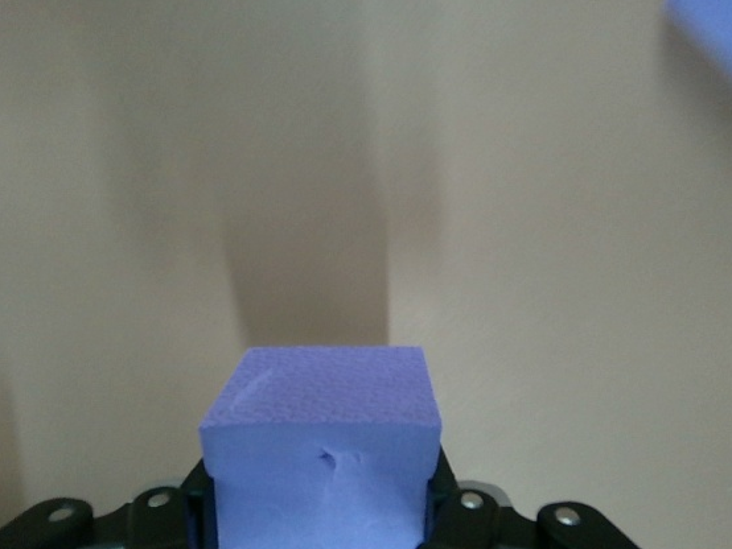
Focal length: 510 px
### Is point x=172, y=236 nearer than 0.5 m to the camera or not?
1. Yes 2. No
1.

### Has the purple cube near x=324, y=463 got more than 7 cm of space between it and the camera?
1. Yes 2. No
1.

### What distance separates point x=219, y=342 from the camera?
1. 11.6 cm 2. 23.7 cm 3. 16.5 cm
2.

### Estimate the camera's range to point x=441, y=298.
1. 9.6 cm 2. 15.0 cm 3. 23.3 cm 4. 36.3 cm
3.

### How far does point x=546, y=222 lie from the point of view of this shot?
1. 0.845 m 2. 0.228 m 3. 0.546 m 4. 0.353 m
2.

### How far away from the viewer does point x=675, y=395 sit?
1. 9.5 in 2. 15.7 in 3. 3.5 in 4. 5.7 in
1.

